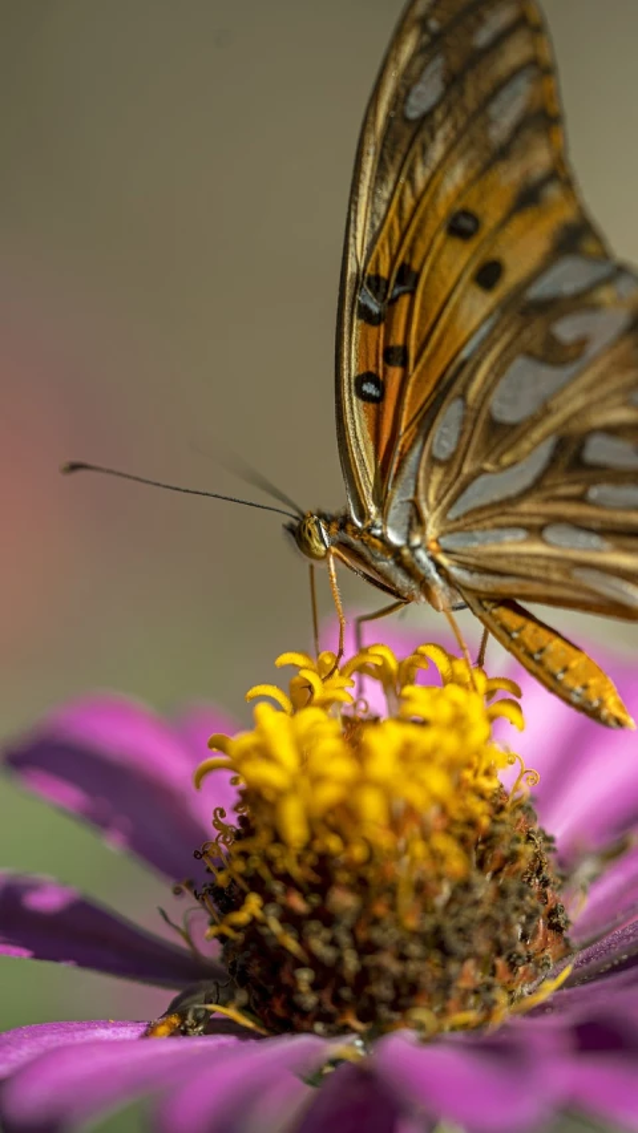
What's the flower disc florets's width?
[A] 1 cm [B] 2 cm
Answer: [B]
